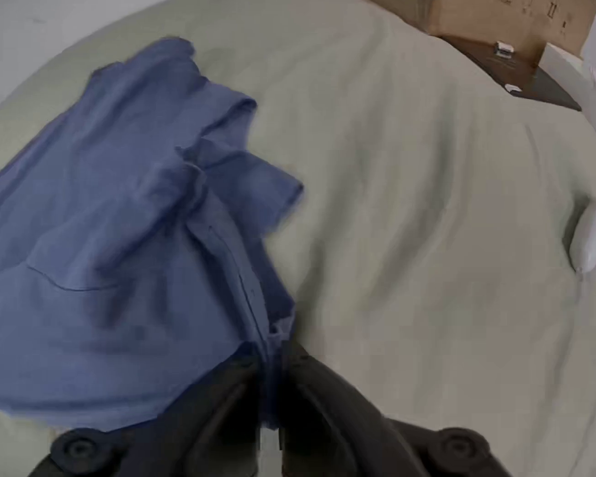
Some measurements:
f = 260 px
[INFO] the spot at pixel [162, 142] distance from lens: 18.7 cm
[INFO] the spot at pixel [162, 29] distance from viewpoint: 33.9 cm
[INFO] closer one (the spot at pixel [231, 65], the spot at pixel [369, 381]): the spot at pixel [369, 381]
